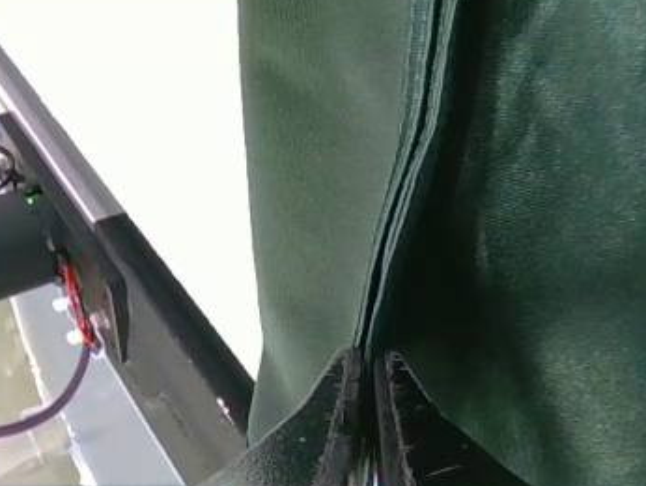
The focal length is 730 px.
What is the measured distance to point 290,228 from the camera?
0.600 ft

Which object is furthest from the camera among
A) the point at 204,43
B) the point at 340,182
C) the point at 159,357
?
the point at 159,357

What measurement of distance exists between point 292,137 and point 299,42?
22mm

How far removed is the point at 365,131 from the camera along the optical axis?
156 millimetres

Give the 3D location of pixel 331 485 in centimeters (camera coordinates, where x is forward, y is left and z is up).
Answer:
(7.9, -0.1, -2.6)

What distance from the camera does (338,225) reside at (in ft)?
0.56

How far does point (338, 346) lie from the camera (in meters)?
0.18

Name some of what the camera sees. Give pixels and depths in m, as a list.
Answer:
- layered hem [413, 142]: 0.138 m
- black rail [105, 264]: 0.410 m

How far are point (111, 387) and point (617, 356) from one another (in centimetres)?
46.1

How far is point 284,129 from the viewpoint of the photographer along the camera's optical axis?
0.573 ft

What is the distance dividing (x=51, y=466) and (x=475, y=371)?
0.81 meters

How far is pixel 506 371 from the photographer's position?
0.14 meters

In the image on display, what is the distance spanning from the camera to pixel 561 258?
0.12 meters

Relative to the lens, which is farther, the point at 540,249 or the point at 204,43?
the point at 204,43

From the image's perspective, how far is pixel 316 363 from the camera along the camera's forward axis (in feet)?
0.61

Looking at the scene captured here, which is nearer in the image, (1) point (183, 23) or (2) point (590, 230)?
(2) point (590, 230)

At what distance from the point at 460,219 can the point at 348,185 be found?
3.1 centimetres

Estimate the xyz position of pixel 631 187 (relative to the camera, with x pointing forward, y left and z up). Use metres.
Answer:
(0.111, -0.048, 0.009)
